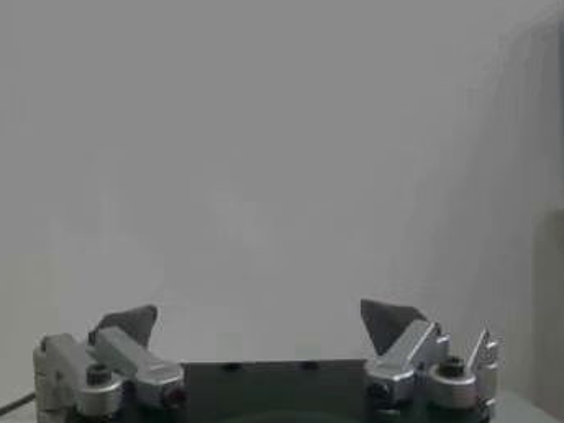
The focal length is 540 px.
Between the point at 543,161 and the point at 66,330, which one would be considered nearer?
the point at 66,330

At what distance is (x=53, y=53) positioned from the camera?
2.010 feet

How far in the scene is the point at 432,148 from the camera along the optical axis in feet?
2.176

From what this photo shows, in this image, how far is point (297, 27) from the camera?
25.34 inches

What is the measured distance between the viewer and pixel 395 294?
2.160ft

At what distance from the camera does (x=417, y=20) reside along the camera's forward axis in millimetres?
660

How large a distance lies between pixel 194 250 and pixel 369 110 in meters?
0.267

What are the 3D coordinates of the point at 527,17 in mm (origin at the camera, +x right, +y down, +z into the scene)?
(300, -239, 675)

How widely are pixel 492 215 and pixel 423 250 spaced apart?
0.311ft

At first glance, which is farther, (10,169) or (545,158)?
(545,158)

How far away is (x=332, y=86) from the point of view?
64.9 cm

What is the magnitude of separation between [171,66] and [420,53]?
30.1cm

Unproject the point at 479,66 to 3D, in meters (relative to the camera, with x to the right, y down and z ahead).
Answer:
(0.240, -0.177, 0.669)

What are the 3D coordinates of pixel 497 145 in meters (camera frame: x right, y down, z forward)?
(0.261, -0.081, 0.672)

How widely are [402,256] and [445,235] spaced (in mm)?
58

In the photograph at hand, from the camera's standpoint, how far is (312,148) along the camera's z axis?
0.647 m

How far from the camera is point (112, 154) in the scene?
621mm

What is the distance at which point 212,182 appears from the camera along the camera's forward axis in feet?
2.081

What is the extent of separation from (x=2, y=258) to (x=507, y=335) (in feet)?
1.994

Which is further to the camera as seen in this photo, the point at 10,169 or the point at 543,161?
the point at 543,161

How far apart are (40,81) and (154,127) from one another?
0.476 ft
